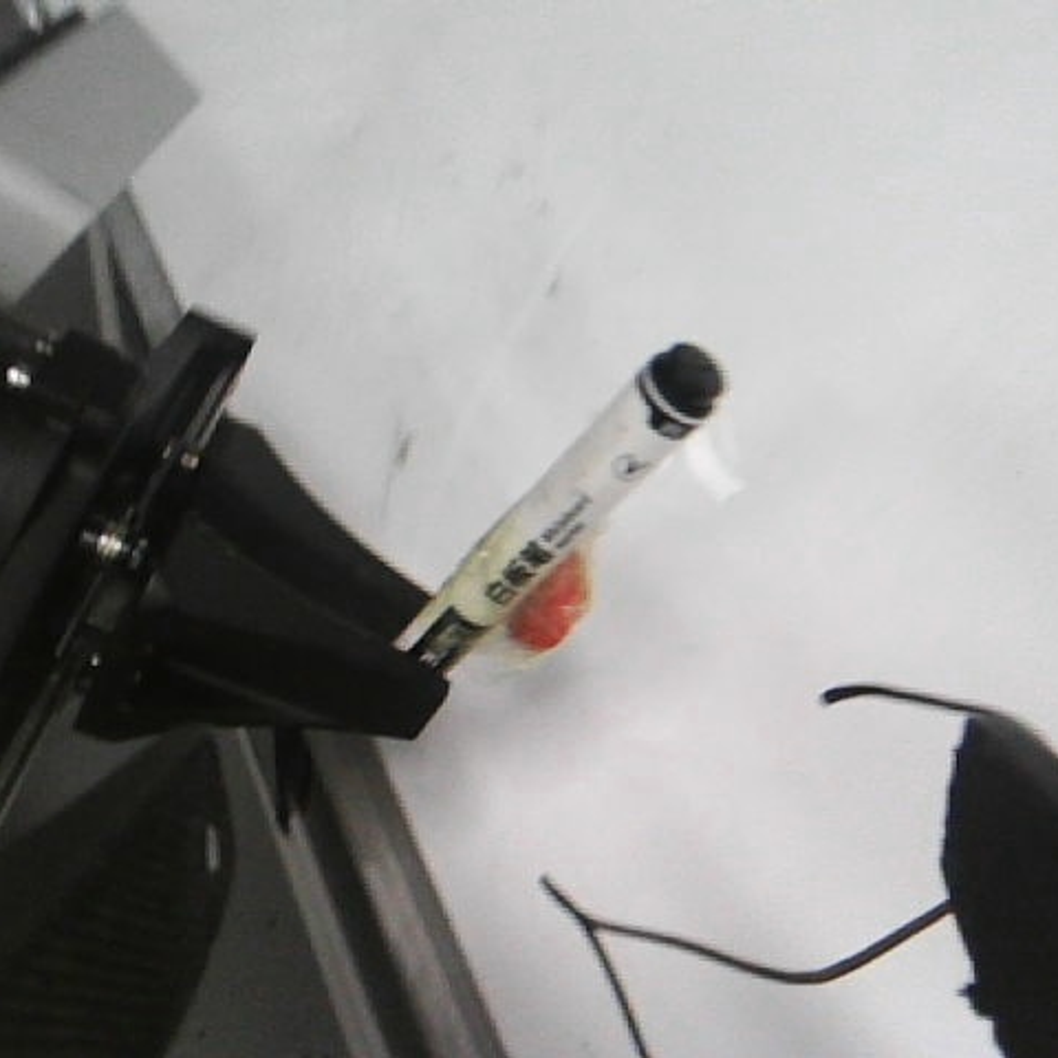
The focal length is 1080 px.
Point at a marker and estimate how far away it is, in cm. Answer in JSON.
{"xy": [673, 391], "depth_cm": 18.8}
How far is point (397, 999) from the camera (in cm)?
30.5
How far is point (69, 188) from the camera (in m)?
0.16
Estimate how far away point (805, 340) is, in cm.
29.8
